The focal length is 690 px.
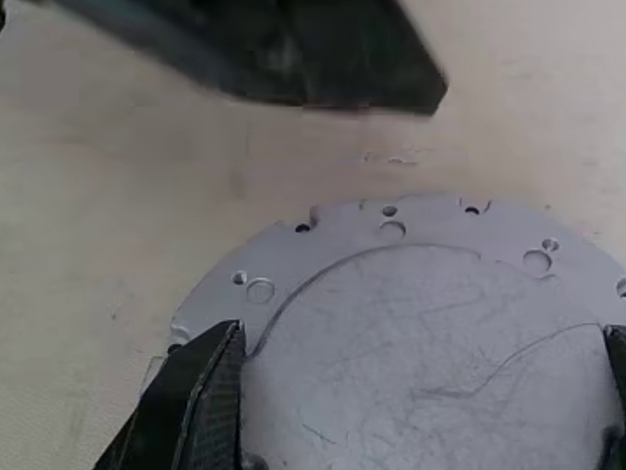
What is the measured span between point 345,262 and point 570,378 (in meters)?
0.04

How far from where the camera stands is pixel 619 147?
17.8 centimetres

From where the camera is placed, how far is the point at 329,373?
0.10m

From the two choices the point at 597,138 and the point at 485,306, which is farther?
the point at 597,138

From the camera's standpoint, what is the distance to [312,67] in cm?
10.5

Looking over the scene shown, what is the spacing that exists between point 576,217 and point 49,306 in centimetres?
12.2

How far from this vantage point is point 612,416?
93mm

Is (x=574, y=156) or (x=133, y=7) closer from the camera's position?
(x=133, y=7)

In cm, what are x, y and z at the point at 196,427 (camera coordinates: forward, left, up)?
(8.1, 1.3, -2.2)

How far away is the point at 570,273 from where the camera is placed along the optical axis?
11.3 centimetres

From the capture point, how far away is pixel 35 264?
16.0 cm

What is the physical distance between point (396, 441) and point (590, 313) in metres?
0.04

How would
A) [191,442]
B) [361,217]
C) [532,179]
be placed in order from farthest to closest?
[532,179] → [361,217] → [191,442]

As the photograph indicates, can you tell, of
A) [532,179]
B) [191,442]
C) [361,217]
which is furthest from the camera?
[532,179]

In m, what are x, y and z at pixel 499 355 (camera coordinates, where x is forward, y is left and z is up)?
(0.100, -0.027, -0.018)

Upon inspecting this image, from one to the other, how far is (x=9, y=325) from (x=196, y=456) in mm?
89

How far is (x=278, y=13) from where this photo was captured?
9.4 cm

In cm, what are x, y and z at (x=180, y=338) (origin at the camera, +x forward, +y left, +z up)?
(11.3, 2.1, -1.7)

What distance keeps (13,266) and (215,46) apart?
9.0 centimetres

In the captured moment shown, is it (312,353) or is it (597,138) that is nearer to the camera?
(312,353)

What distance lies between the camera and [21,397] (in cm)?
13.9

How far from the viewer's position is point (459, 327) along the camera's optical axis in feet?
0.34

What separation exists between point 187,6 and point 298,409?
5.6 cm
